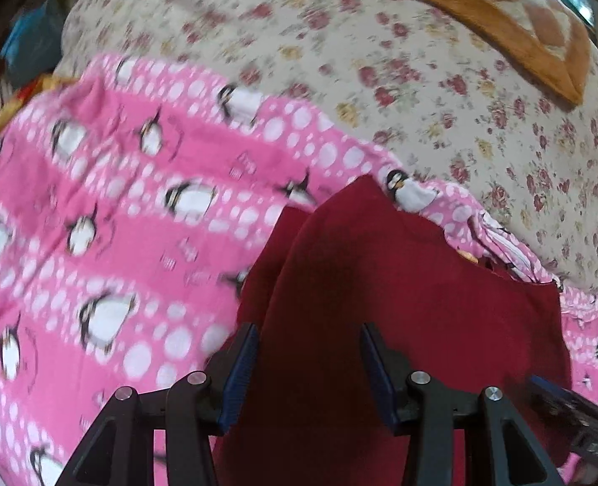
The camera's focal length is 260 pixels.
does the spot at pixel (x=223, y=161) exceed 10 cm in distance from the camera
yes
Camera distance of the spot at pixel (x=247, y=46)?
24.3 cm
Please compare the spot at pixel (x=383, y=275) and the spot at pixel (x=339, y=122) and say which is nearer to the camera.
the spot at pixel (x=383, y=275)
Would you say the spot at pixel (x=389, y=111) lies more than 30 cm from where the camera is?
no
